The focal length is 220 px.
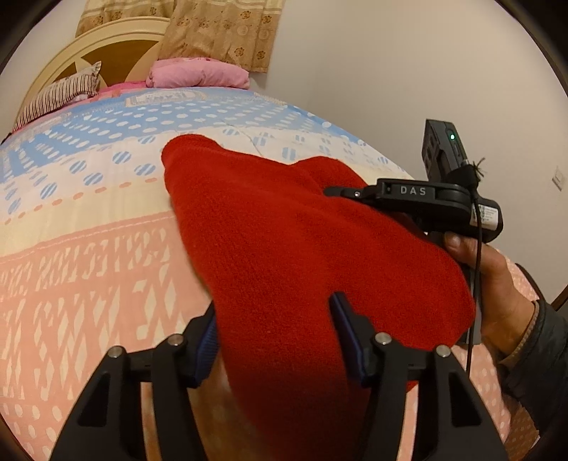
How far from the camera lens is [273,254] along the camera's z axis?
4.39 inches

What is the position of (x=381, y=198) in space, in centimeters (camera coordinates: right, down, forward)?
(8.5, -3.5, 16.0)

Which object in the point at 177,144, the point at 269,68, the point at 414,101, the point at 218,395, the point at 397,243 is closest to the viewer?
the point at 218,395

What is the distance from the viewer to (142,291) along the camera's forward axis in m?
0.123

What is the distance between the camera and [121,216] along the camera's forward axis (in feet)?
0.542

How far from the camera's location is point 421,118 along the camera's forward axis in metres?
0.913

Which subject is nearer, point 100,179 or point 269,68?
point 100,179

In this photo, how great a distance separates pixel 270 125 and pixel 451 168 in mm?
398

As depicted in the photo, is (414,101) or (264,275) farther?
(414,101)

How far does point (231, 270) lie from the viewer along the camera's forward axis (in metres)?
0.104

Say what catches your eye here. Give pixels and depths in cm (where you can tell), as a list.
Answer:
- headboard (117, 46)
- striped pillow (56, 95)
- red knit garment (301, 255): 11.9 cm
- patterned bedspread (88, 255)
- pink pillow (198, 74): 79.3 cm

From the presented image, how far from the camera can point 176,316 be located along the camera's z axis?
11.9 cm

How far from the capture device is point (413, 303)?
0.406 feet

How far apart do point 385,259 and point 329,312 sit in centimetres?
7.7

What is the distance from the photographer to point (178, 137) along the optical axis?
0.651 feet

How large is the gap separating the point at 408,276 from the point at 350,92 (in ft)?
5.545

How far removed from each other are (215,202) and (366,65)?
1.665m

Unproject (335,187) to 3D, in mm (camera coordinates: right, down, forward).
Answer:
(58, -54, 206)
